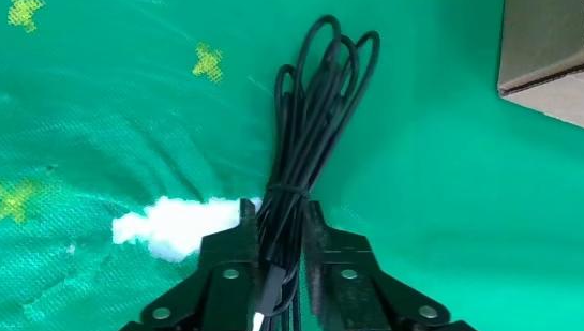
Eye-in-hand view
From the viewpoint of this photo, the point at (345, 162) is 0.19 m away.
Behind the point at (344, 255), at a greater camera distance, sits the point at (279, 27), by 0.07 m.
From the point at (279, 27) to the point at (289, 118) it is 0.04 m.
Measured from the camera, the point at (315, 110) is 0.17 m away.
The point at (101, 88) appears at a camera distance of 0.16 m.
In camera coordinates, the point at (152, 288) has a depth of 0.16 m.
From the point at (152, 288) to the point at (315, 110) it is 0.09 m.
